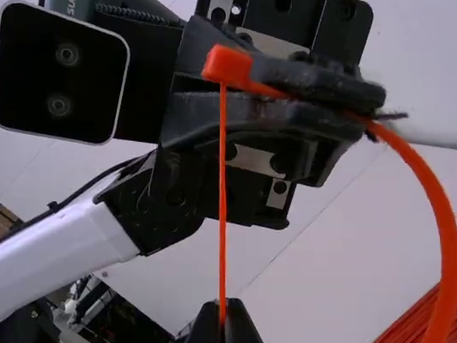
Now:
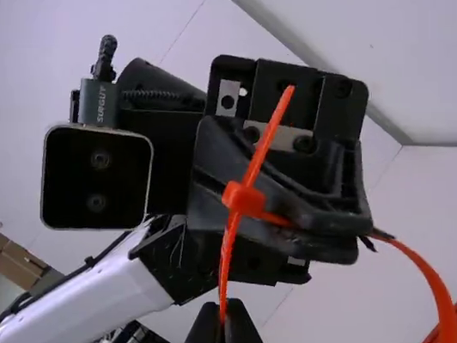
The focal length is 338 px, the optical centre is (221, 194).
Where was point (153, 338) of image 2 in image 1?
[120, 302]
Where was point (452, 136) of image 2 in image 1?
[441, 137]
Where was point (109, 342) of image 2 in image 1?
[75, 302]
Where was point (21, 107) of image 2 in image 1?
hidden
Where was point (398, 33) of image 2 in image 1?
[407, 22]
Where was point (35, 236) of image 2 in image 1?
[7, 187]
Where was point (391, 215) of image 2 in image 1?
[370, 208]
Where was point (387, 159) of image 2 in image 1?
[375, 152]
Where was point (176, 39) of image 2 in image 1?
out of view
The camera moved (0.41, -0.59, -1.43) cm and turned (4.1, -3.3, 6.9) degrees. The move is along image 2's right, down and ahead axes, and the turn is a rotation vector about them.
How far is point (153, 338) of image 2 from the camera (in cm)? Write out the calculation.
In image 1: (120, 302)
Lens distortion: small
Without the rotation = (120, 302) rotated by (-4.1, 3.3, -6.9) degrees = (154, 338)
Disparity in x = 154 - 153 = 1 px, too small to triangulate
Depth ≈ 186.8 cm
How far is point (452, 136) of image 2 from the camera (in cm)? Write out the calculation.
In image 1: (441, 137)
Lens distortion: small
Without the rotation = (441, 137) rotated by (-4.1, 3.3, -6.9) degrees = (459, 132)
Disparity in x = 459 - 452 = 7 px, too small to triangulate
Depth ≈ 70.7 cm
